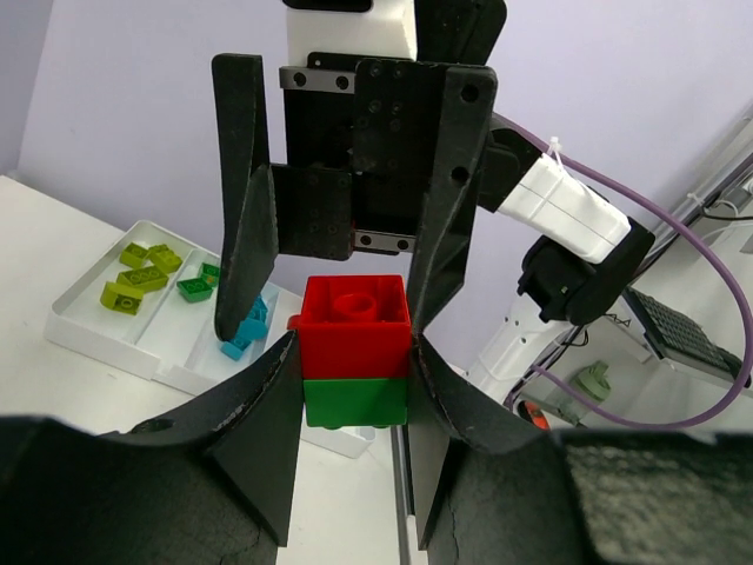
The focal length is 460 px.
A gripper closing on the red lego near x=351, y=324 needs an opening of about 32 millimetres.
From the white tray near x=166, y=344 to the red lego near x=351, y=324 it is 563 millimetres.
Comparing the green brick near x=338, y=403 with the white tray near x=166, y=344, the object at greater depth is the white tray.
